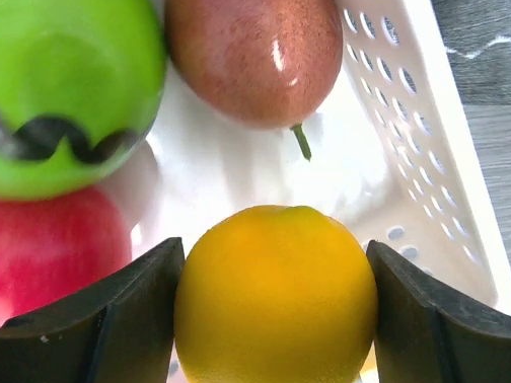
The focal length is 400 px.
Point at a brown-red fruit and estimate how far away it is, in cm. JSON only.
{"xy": [253, 33], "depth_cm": 11.1}
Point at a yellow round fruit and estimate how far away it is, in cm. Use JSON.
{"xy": [276, 312], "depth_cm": 10.2}
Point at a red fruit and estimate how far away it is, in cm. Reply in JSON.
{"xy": [25, 262], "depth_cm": 12.2}
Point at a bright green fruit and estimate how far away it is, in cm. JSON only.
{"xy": [44, 70], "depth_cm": 9.0}
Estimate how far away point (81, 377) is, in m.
0.070
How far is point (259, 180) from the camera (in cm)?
19.6
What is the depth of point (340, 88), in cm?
17.7
